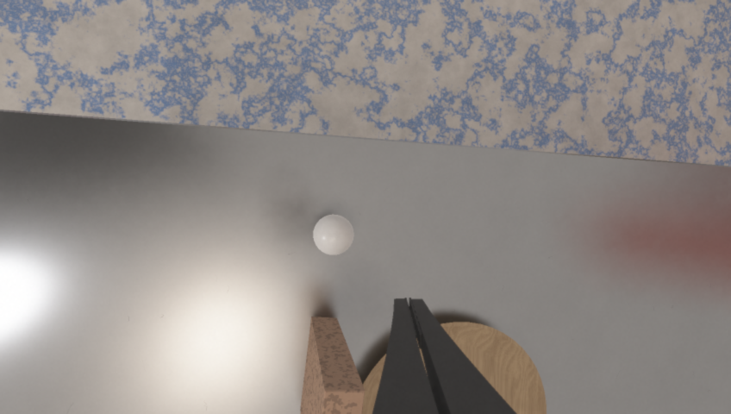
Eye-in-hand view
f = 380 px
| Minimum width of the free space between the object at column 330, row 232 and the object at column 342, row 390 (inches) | 2.9 |
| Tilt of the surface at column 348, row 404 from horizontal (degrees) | 0 |
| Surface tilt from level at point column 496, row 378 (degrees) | 0 |
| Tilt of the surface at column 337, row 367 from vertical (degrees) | 0 |
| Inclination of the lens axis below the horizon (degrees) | 78 |
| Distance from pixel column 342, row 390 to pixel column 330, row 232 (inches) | 6.1 |
